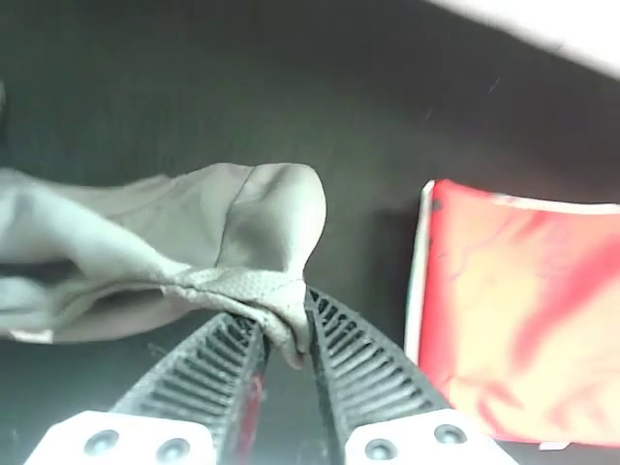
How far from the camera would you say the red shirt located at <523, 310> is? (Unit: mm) Estimated at 261 millimeters.
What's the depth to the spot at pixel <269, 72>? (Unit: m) Around 0.325 meters.
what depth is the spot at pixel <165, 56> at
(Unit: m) 0.313 meters from the camera.
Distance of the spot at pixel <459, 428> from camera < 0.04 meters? No.
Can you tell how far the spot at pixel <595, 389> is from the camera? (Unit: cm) The camera is 25.3 centimeters from the spot at pixel <595, 389>.
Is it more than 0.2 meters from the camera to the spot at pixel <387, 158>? Yes.
